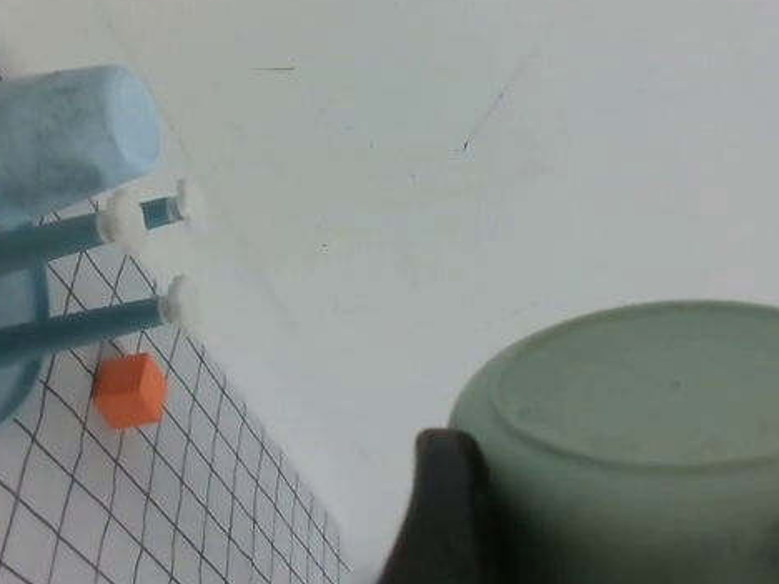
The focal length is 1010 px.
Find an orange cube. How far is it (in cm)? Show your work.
Location: (130, 381)
Edges: (93, 399), (165, 383)
Apparent size = √((165 - 93)² + (399 - 383)²) = 74 px
Actual size ≈ 5.4 cm
Distance from the camera = focal length · actual size / apparent size = 1010 · 5.4 / 74 = 73.7 cm
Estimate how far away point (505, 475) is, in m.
0.109
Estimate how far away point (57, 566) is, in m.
0.620
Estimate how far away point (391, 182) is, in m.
0.745
